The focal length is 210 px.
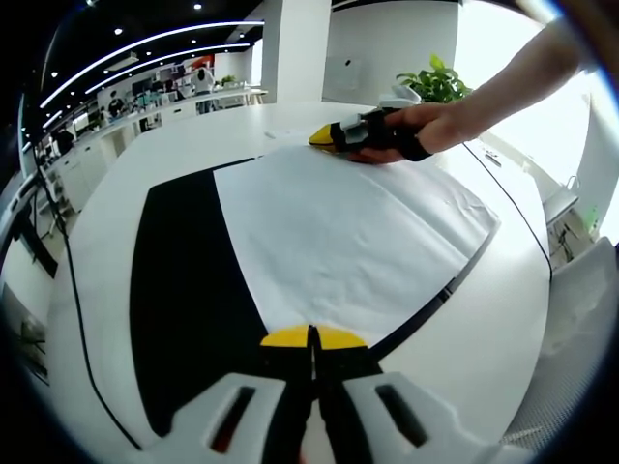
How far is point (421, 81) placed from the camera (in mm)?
603

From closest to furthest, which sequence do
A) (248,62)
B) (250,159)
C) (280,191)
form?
(280,191) → (250,159) → (248,62)

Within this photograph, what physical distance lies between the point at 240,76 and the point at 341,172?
22.205ft

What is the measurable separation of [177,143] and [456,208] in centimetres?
60.1

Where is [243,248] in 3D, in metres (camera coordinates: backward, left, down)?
(-0.170, 0.060, 0.015)

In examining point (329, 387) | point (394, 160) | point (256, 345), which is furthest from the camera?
point (394, 160)

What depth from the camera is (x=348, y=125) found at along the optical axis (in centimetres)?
26.4

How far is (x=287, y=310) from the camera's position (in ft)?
0.431

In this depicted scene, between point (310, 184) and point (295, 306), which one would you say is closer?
point (295, 306)

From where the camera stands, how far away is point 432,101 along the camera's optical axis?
593mm

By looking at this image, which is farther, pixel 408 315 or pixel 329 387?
pixel 408 315

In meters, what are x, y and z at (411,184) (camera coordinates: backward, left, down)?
(-0.265, -0.143, -0.069)

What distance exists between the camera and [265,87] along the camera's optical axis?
2.378 meters

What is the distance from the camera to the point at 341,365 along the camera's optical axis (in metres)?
0.070

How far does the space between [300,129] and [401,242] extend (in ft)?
1.336

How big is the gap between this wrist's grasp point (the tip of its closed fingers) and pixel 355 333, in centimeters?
2.7

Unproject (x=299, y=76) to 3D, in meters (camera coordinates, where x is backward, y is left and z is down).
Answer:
(-2.204, 0.177, -2.124)

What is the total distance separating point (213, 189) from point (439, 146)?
0.955 feet

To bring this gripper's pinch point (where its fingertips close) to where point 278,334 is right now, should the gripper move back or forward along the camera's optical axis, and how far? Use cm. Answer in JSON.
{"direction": "back", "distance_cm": 2.0}

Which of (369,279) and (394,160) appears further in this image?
(394,160)

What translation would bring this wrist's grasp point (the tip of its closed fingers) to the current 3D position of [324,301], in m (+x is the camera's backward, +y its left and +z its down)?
(-0.022, -0.005, -0.010)

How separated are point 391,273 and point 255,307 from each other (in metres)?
0.108

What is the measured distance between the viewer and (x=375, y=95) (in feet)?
7.937

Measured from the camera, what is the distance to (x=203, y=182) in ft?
0.831

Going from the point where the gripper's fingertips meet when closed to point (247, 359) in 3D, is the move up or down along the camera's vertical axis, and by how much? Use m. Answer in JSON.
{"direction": "down", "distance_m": 0.020}

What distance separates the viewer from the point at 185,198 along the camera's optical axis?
22.3cm

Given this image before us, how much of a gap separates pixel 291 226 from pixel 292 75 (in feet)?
9.435
